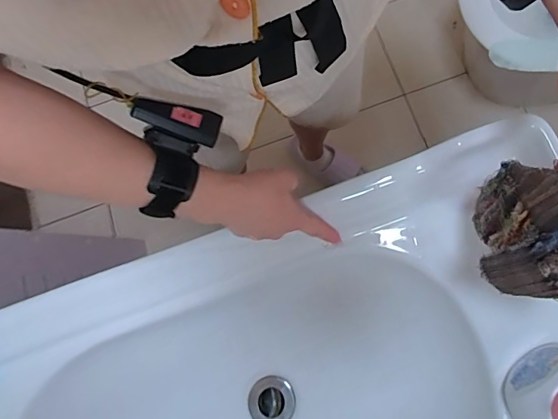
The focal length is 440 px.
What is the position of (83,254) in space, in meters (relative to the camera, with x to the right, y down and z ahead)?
(-0.404, 0.085, 1.039)

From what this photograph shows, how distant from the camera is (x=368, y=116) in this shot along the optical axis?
3.857 ft

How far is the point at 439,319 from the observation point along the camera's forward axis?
0.52m

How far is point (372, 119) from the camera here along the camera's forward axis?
1.17 m

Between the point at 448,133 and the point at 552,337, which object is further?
the point at 448,133

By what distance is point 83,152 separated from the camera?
323 mm

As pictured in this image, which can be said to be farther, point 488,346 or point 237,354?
point 237,354

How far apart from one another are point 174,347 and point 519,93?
995 millimetres

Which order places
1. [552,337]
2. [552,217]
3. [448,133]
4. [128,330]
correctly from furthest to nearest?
1. [448,133]
2. [128,330]
3. [552,337]
4. [552,217]

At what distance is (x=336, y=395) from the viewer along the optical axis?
1.958 ft

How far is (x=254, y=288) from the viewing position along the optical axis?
0.66 meters

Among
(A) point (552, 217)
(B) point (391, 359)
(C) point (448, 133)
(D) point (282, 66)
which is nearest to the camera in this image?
(A) point (552, 217)

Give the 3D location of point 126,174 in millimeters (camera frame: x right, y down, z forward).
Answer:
(-107, -28, 339)

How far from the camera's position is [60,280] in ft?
3.06

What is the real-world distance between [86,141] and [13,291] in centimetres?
61.9

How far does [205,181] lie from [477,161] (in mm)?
283

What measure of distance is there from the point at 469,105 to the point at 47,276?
1.04 m

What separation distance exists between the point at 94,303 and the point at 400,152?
0.81 meters

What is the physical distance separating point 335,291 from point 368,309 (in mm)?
52

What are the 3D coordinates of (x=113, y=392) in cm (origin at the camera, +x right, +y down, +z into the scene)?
(-19.4, 21.7, 62.1)

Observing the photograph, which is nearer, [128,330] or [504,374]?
[504,374]

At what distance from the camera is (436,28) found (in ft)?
3.77

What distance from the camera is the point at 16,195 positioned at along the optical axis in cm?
134.1
